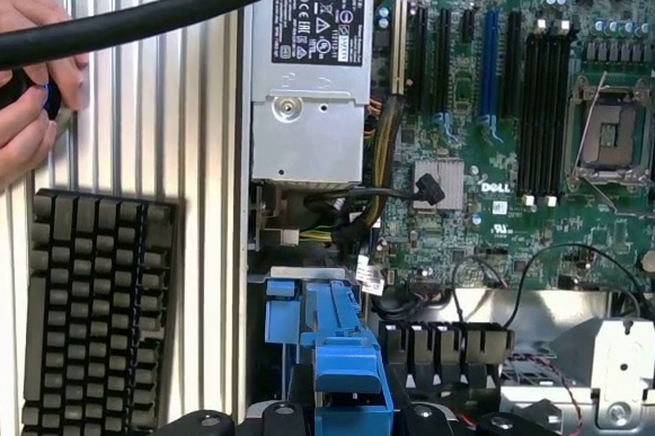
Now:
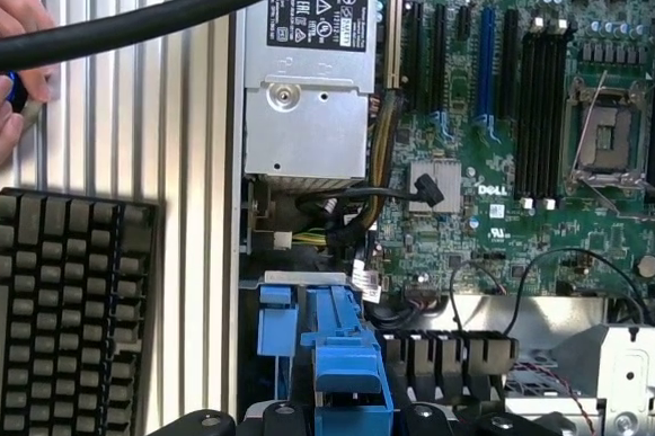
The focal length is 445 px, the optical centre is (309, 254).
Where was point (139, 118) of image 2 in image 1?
[160, 123]
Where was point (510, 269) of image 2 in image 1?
[512, 264]
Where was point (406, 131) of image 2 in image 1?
[411, 131]
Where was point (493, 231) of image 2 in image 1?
[496, 227]
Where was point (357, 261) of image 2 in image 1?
[362, 257]
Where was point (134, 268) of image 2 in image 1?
[157, 262]
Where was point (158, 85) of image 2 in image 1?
[178, 91]
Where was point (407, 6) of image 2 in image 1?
[412, 11]
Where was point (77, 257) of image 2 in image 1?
[105, 252]
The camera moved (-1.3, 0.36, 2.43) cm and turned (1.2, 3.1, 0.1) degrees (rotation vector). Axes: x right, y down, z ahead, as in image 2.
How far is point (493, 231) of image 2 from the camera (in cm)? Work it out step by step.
Same point in image 1: (496, 227)
Lens distortion: small
Without the rotation = (496, 227) rotated by (-1.2, -3.1, -0.1) degrees = (468, 237)
Parallax in x = 468 − 493 = -25 px
Pixels from centre = 468 − 309 = 159 px
Depth = (focal length × move right − pixels from centre × move ahead) ÷ parallax = (445 × (-1.3) − 159 × 2.43) ÷ (-25) = (-578.5 − 386.37) ÷ (-25) = -964.87 ÷ (-25) = 38.6 cm
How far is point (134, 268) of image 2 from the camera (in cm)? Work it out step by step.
Same point in image 1: (157, 262)
Lens distortion: small
Without the rotation = (157, 262) rotated by (-1.2, -3.1, -0.1) degrees = (129, 272)
Parallax in x = 129 − 134 = -5 px, too small to triangulate
Depth by eye ≈ 35.7 cm
